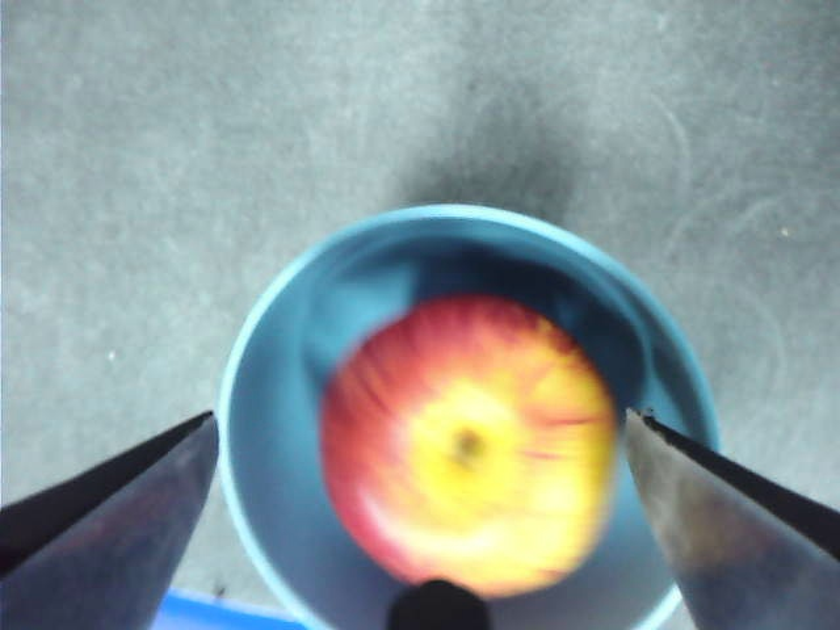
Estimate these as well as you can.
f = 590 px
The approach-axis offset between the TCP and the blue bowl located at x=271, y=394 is 3.2 cm.
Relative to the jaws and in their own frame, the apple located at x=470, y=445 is 0.9 cm right, 0.2 cm down and 0.4 cm back.
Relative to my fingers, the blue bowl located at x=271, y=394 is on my left.
